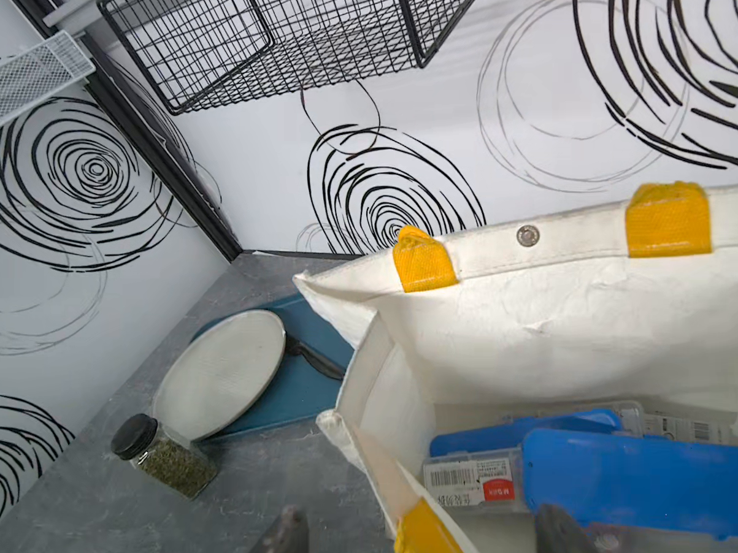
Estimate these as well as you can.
the point at (30,168) depth (from camera) (millimeters): 697
farther from viewpoint the point at (735,287) vs the point at (461,500): point at (461,500)
farther one between the point at (141,319) and the point at (468,175): point at (141,319)
farther one between the point at (316,105) and the point at (401,476): point at (316,105)
measured distance the point at (316,105) to the point at (401,476) (millimeters): 499
